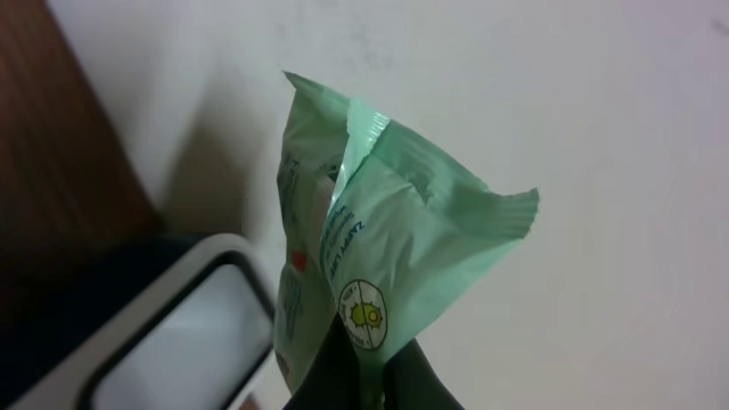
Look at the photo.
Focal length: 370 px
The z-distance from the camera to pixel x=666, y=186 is 6.6 in.
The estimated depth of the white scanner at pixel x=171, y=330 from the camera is 6.0 in.
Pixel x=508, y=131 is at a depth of 6.8 in.
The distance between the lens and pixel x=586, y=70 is 6.0 in.
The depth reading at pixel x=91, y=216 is 7.9 in.
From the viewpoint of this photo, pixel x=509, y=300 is 8.6 in away.
